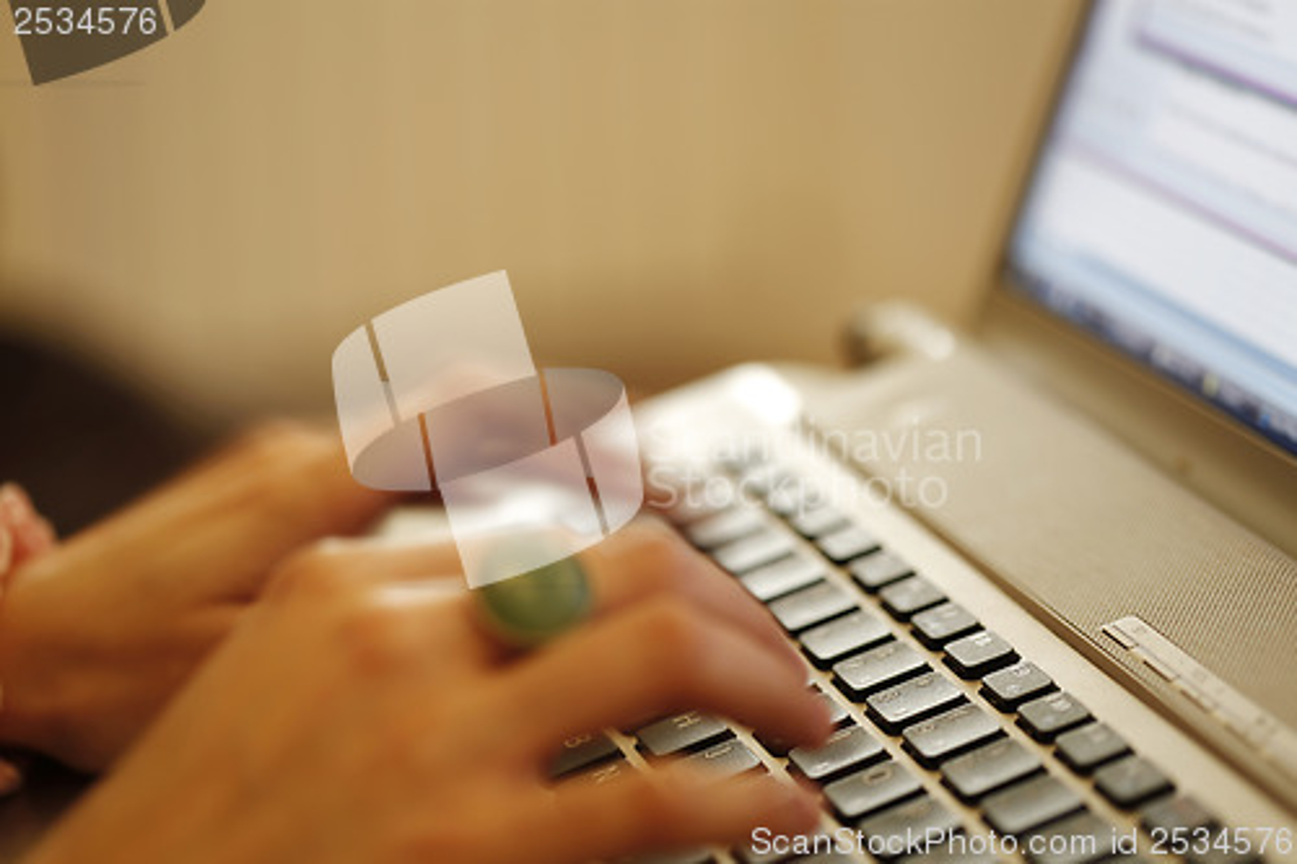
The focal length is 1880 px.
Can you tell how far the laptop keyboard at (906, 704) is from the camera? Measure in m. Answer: ~0.374 meters
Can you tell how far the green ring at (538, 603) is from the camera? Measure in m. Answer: ~0.354 meters
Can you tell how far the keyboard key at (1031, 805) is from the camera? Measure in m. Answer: ~0.348 meters
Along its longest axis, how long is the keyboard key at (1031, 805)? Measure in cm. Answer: ~1.8 centimeters
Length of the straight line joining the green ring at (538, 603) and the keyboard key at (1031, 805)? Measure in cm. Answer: ~9.9 centimeters
